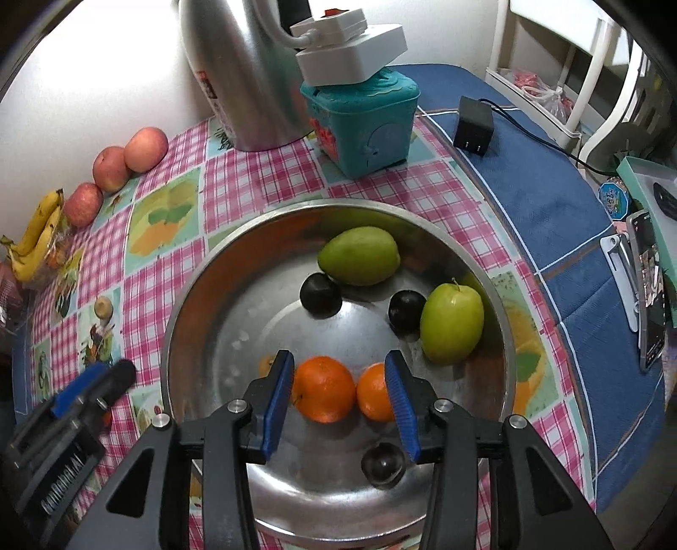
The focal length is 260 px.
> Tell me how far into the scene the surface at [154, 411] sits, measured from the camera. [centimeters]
17.7 cm
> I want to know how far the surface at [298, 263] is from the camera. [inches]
8.0 in
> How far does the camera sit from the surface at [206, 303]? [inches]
7.2 in
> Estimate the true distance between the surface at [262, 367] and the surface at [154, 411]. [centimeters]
12.9 cm
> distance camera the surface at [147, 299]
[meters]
0.215 m
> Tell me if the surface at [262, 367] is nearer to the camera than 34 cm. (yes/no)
yes
